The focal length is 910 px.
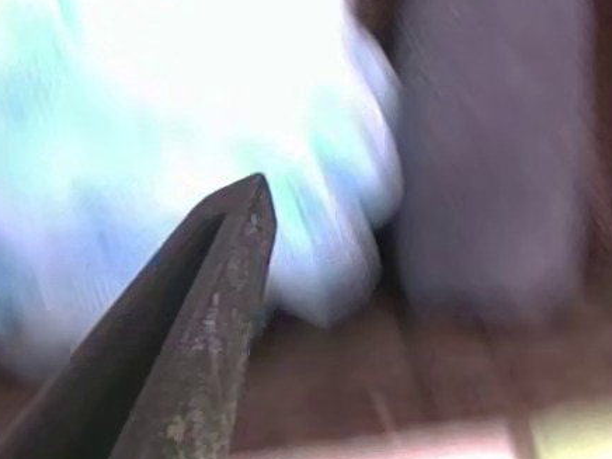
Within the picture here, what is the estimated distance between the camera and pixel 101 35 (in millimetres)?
210

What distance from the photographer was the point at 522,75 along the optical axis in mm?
258

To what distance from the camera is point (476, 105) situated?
0.257m

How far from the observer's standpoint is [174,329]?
0.095 m

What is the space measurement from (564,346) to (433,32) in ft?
0.365

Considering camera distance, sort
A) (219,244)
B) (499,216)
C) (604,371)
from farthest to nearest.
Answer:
(499,216)
(604,371)
(219,244)

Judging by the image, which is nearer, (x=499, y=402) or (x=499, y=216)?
(x=499, y=402)

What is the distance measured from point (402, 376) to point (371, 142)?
0.065 metres

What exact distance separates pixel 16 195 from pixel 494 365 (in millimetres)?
113

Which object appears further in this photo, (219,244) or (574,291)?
(574,291)

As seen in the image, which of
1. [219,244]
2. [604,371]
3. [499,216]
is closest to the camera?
[219,244]

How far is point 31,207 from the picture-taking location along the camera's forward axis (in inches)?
8.69

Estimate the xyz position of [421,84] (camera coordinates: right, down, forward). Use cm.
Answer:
(3.4, -4.2, 26.5)

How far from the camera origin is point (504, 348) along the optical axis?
0.675 feet

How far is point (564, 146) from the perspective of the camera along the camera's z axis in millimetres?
255

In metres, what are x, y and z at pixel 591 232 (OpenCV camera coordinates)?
(0.095, 0.001, 0.292)

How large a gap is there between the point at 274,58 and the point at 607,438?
16.7 centimetres

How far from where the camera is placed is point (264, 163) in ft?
0.720

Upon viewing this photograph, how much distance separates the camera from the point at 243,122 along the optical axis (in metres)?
0.217

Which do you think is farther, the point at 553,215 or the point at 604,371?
the point at 553,215

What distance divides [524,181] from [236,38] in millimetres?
89

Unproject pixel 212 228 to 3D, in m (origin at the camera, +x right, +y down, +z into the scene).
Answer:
(-0.010, 0.000, 0.113)

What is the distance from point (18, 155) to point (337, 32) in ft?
0.258
